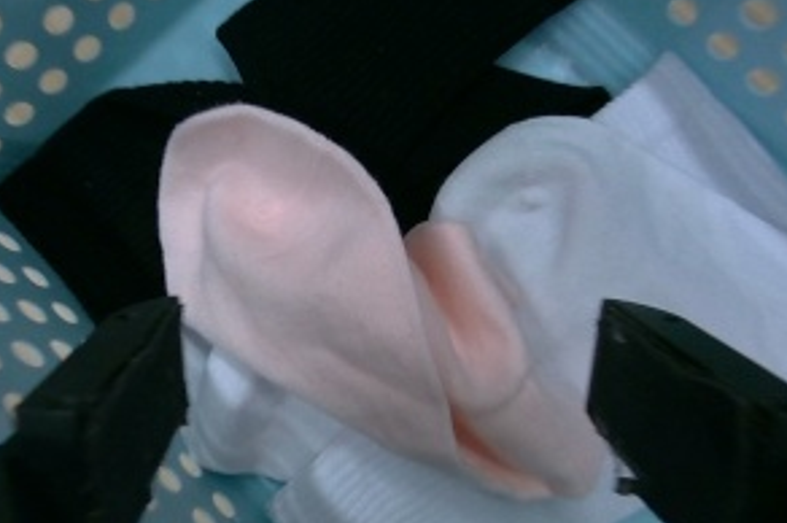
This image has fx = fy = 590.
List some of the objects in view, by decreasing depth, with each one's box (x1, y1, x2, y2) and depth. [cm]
1. black sock: [385, 67, 609, 232]; 17.7 cm
2. pink sock: [159, 105, 601, 496]; 14.9 cm

